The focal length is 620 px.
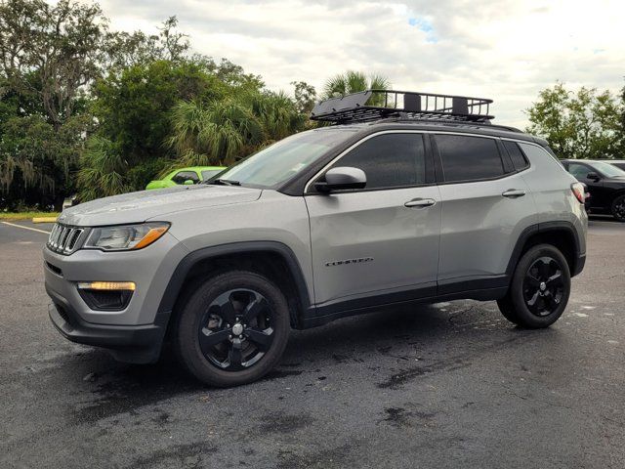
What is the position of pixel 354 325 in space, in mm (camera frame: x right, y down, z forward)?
(382, 822, 5578)

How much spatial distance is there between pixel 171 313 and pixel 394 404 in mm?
1449

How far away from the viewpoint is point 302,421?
11.3ft

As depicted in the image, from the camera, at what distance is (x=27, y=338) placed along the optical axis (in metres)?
5.08

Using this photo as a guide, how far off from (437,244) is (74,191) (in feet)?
88.1

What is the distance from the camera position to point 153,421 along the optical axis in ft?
11.3

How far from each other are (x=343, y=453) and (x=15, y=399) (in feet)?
6.85

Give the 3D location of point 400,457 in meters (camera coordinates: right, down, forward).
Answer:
(0.43, 1.09, 3.02)

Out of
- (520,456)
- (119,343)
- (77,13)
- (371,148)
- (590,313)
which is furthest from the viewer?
(77,13)

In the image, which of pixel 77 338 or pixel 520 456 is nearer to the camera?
pixel 520 456

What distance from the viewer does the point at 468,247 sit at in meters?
4.82

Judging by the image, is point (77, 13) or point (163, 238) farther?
point (77, 13)

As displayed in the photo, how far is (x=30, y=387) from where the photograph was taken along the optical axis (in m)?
3.98

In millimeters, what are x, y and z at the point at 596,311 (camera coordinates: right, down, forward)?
(2778, 751, 6070)

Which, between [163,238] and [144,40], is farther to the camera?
[144,40]

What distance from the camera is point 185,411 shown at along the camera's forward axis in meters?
3.60

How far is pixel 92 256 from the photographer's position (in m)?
3.61

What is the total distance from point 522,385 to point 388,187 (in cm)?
163

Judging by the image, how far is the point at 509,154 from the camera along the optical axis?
5.26 meters

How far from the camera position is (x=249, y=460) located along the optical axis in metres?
2.99

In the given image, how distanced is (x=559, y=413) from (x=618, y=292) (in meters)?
3.93

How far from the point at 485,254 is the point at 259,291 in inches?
78.1

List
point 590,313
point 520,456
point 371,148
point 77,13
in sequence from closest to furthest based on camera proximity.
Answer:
point 520,456, point 371,148, point 590,313, point 77,13
